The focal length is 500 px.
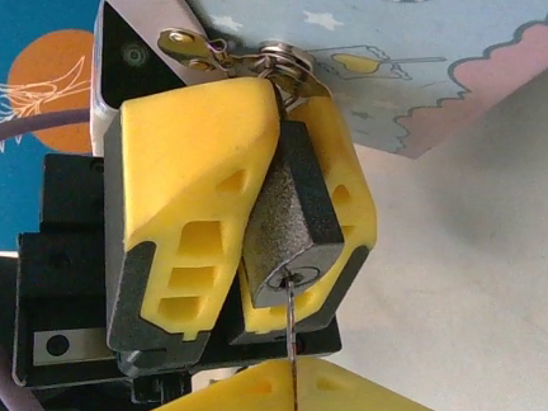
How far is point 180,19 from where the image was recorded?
0.307 ft

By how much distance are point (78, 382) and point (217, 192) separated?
8.5cm

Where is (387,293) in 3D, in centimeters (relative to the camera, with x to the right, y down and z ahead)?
(5.8, 4.5, 25.2)

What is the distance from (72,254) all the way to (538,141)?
0.147m

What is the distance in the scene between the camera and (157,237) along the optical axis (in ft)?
0.314

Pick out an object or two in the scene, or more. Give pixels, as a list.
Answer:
- thin key (292, 343)

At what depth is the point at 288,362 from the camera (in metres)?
0.088

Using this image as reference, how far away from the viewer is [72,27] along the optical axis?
647mm

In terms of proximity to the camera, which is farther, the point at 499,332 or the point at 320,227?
the point at 499,332

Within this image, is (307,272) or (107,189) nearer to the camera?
(307,272)

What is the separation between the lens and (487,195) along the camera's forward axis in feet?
0.583

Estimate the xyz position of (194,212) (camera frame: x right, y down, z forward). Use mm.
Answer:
(-15, 1, 94)

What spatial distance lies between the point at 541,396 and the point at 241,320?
9.6 centimetres

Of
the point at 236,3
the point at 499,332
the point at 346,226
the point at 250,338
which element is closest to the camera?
the point at 236,3

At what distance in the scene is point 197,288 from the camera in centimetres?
11.1

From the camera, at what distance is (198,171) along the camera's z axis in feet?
0.299

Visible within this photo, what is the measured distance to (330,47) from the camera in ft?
0.304

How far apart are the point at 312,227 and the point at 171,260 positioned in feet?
0.103
